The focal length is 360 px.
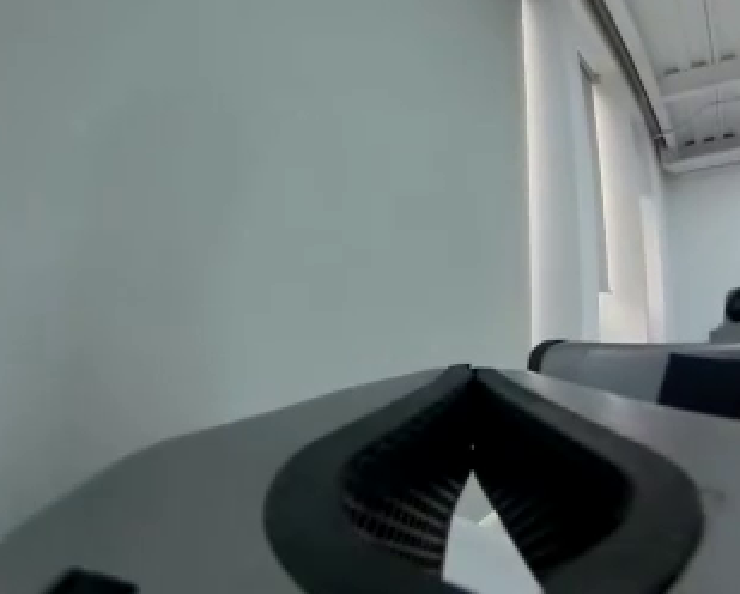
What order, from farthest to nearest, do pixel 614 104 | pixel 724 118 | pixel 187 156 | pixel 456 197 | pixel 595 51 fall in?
pixel 724 118 → pixel 614 104 → pixel 595 51 → pixel 456 197 → pixel 187 156

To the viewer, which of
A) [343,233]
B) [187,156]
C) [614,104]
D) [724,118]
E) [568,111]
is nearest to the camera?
[187,156]

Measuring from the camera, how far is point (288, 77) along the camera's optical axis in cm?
56.5

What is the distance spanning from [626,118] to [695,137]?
220.7 centimetres

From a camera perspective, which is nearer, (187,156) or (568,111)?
(187,156)

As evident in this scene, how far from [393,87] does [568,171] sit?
2.428 ft

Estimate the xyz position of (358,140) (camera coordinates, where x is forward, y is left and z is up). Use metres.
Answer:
(0.675, 0.034, 0.304)

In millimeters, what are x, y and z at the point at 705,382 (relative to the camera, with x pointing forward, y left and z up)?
(87, -101, -35)

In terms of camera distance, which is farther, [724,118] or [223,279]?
[724,118]

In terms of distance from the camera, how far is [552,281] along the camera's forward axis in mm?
1132

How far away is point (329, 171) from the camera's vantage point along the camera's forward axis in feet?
2.10

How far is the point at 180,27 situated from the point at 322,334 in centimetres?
53.8

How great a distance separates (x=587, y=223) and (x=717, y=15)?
2081 millimetres

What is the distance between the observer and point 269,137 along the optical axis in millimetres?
562

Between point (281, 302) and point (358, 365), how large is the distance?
0.19 meters

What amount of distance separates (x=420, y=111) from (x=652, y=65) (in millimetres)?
2653

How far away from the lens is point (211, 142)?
0.51 m

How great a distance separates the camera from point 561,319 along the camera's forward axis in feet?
3.64

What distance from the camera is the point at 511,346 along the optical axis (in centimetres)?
106.9

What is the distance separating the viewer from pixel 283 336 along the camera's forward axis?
2.003ft

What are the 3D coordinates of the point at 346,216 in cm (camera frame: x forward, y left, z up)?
(67.2, 4.7, 14.6)

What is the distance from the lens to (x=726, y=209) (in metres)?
2.47

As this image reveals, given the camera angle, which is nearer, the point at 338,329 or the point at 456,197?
the point at 338,329
